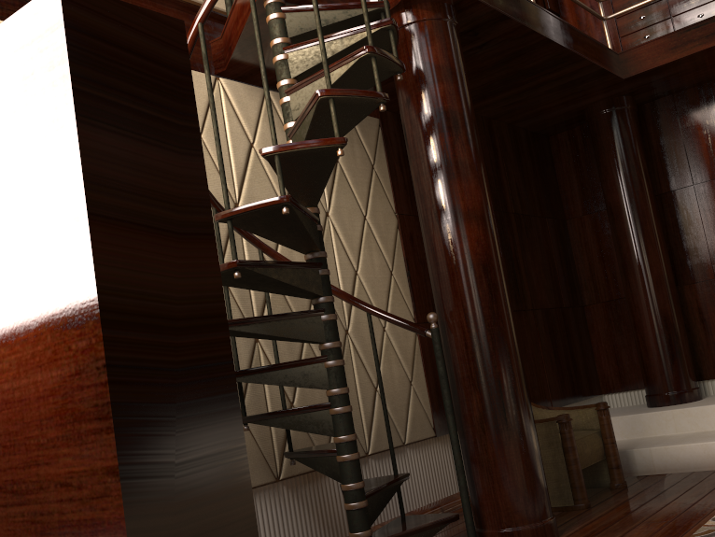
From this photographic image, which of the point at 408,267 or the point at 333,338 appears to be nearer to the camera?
the point at 333,338

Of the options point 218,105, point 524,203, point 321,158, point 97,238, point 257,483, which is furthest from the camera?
point 524,203

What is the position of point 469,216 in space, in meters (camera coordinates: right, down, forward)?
(0.45, -0.21, 3.29)

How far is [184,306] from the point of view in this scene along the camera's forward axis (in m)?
1.66

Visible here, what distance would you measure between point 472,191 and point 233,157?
1.07 metres

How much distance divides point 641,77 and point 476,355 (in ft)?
8.17

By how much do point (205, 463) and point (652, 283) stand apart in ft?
13.0

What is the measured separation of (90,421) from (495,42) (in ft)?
9.87

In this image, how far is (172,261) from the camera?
5.46ft

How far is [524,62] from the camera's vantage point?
4271mm

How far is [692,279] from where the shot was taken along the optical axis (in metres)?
5.18

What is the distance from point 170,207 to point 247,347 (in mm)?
1820

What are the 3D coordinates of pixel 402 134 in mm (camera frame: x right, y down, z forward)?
(261, -768, 4755)

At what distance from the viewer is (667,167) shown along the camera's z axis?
5.28 m

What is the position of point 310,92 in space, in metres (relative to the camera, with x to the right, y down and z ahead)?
(-0.17, -0.64, 3.03)

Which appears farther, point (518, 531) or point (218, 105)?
point (218, 105)

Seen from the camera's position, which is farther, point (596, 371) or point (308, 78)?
point (596, 371)

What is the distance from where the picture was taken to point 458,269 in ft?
10.7

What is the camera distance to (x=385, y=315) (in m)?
3.37

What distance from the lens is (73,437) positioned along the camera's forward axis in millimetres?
1555

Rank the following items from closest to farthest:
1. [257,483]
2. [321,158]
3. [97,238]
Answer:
1. [97,238]
2. [321,158]
3. [257,483]

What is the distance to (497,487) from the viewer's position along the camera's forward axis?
3150 mm

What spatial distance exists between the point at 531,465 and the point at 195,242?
1943 mm
